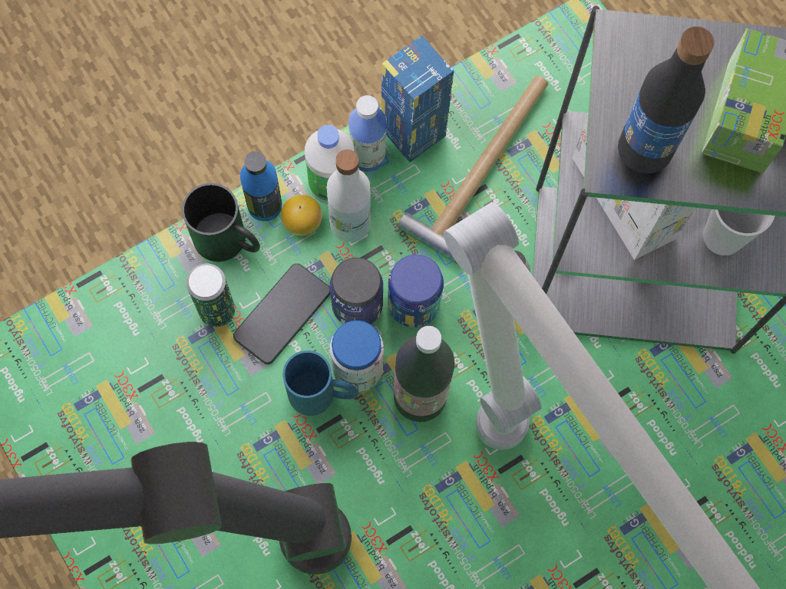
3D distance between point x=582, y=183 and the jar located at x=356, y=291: 34 cm
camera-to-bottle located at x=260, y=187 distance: 178 cm
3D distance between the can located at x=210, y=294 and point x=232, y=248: 14 cm
